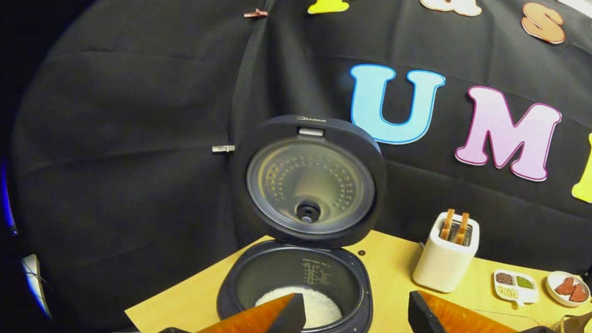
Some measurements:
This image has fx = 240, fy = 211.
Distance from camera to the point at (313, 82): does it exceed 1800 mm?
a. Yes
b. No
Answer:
b
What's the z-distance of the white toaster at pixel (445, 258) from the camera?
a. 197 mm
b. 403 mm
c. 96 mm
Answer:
b
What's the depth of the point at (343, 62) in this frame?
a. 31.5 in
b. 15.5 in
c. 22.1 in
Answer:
a
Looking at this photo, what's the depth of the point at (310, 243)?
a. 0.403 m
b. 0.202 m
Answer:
a
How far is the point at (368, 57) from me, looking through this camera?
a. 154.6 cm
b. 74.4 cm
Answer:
b
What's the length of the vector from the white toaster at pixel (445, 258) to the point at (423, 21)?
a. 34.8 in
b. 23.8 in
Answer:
a
